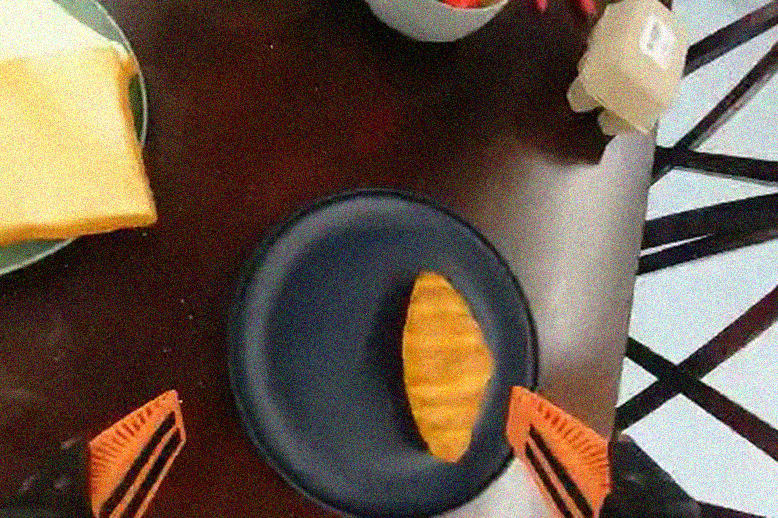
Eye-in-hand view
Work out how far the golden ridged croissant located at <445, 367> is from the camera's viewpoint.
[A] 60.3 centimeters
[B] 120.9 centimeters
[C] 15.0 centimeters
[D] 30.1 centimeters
[D]
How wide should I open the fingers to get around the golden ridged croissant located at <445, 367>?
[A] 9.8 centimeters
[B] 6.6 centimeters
[B]
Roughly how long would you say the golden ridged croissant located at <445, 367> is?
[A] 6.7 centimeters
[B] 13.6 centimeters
[B]
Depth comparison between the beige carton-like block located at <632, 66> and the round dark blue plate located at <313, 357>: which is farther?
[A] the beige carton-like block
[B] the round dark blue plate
[A]
